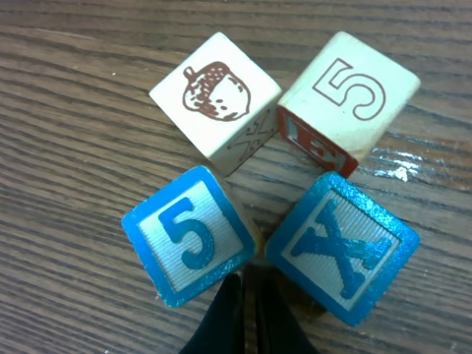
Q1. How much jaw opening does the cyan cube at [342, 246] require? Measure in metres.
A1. 0.031m

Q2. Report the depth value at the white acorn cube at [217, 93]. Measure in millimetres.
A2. 96mm

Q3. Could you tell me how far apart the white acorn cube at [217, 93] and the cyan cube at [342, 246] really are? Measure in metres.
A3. 0.057m

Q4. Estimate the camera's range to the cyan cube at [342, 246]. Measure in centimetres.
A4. 8.4cm

